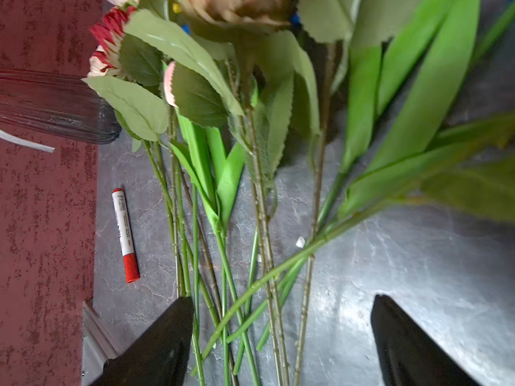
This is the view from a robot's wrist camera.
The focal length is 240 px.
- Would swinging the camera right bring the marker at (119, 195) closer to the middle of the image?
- No
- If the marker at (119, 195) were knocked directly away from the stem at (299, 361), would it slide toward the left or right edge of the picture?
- Left
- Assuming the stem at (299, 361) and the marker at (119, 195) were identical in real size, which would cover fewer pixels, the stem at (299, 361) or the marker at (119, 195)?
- The marker
